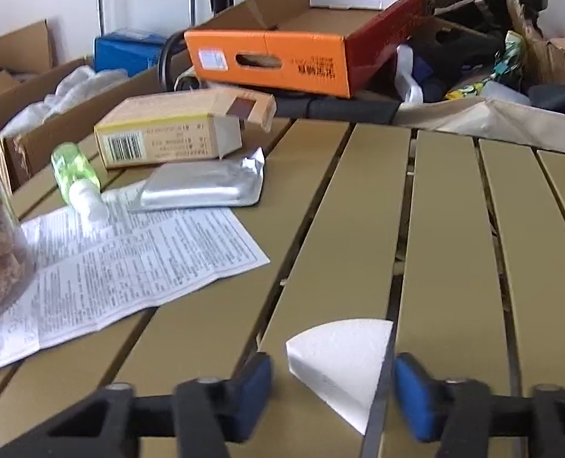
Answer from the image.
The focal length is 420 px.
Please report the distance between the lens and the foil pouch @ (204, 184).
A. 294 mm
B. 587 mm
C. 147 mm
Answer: A. 294 mm
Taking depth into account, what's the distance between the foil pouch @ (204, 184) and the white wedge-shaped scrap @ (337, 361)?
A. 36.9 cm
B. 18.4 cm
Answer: B. 18.4 cm
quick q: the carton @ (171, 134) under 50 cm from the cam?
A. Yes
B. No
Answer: A. Yes
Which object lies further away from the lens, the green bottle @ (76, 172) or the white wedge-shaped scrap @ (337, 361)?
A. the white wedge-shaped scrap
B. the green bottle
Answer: B. the green bottle
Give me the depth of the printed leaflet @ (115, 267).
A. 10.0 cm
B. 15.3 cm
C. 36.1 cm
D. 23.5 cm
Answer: D. 23.5 cm
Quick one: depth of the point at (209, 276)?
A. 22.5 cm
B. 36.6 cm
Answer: A. 22.5 cm
